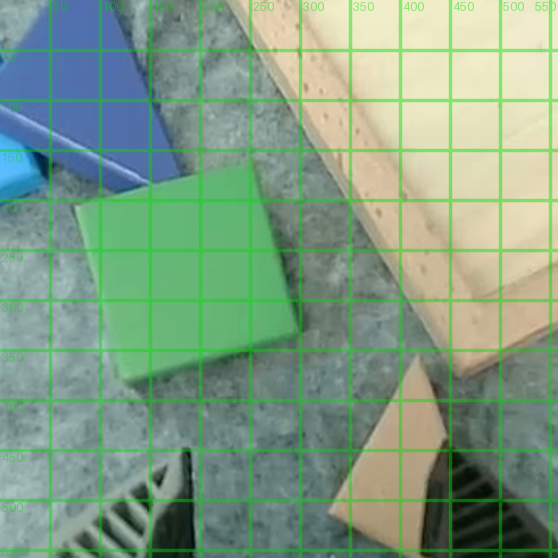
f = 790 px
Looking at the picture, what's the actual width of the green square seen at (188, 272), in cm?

3.0cm.

